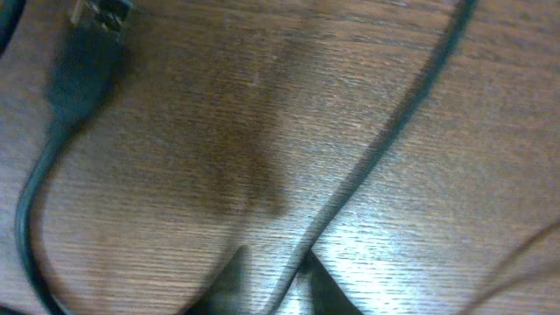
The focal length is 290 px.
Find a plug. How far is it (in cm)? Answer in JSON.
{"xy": [90, 52], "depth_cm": 9.2}
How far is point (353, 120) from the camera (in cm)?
10.6
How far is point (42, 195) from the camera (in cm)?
10.1
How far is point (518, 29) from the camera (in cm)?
10.5
